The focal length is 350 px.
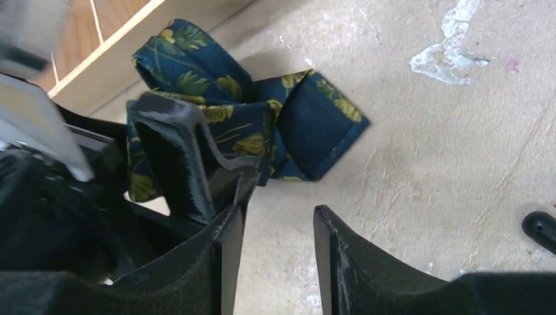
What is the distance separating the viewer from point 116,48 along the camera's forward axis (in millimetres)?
264

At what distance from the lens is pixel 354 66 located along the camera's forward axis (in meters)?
0.212

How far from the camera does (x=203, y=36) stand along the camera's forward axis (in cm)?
21.3

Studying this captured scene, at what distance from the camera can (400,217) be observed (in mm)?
200

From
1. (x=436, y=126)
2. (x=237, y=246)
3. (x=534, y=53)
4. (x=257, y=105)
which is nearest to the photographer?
(x=237, y=246)

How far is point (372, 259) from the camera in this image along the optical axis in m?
0.086

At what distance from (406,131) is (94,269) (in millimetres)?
166

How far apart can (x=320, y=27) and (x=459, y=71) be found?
3.43 inches

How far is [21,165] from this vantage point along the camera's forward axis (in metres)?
0.114

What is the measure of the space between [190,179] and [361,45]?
0.137m

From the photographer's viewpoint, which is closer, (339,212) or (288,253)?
(339,212)

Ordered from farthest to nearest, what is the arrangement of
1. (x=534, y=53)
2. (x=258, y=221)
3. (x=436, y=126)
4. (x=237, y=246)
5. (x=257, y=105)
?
(x=258, y=221)
(x=257, y=105)
(x=436, y=126)
(x=534, y=53)
(x=237, y=246)

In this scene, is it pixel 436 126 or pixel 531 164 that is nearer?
pixel 531 164

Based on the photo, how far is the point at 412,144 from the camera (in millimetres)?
195

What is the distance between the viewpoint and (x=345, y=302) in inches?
3.17

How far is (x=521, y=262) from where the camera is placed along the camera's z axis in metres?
0.168

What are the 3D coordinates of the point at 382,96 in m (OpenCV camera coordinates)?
(0.060, -0.035, 0.203)

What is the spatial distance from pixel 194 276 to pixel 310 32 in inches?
7.46

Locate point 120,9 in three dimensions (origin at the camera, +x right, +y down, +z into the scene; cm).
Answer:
(-12.6, -11.8, 28.6)

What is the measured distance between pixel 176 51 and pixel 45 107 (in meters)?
0.103

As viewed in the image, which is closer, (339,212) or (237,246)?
(237,246)

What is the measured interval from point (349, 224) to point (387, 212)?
0.084 ft

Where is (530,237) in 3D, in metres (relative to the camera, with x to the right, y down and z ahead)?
(0.118, 0.037, 0.160)
